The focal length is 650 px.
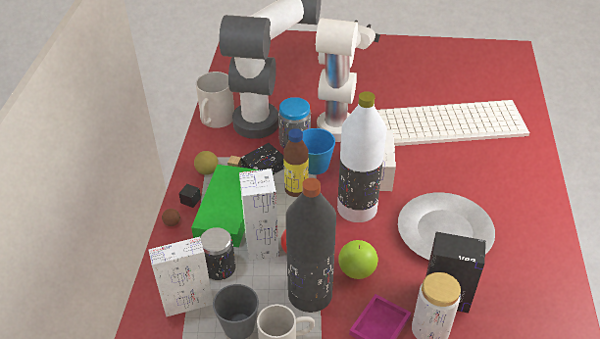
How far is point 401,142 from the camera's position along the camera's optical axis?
158.2 centimetres

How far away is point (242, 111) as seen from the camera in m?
1.60

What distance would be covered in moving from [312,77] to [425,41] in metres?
0.37

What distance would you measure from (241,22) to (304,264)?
56.1 cm

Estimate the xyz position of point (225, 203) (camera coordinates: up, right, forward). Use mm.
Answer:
(-74, -161, 1396)

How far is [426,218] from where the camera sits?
1415 mm

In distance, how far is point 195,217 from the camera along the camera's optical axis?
4.682 ft

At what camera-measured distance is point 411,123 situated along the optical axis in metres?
1.62

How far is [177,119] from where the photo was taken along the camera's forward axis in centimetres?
292.2

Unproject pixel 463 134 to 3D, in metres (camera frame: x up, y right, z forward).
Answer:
(0.084, 0.397, 1.597)

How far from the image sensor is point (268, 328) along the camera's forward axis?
3.973 feet

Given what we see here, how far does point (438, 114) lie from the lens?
1650 mm

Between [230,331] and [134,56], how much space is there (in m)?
1.21

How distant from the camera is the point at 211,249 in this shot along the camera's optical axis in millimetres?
1236

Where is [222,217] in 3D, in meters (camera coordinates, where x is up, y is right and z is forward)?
(-0.101, -0.166, 1.367)

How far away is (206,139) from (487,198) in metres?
0.69

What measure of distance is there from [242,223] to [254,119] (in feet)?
1.08
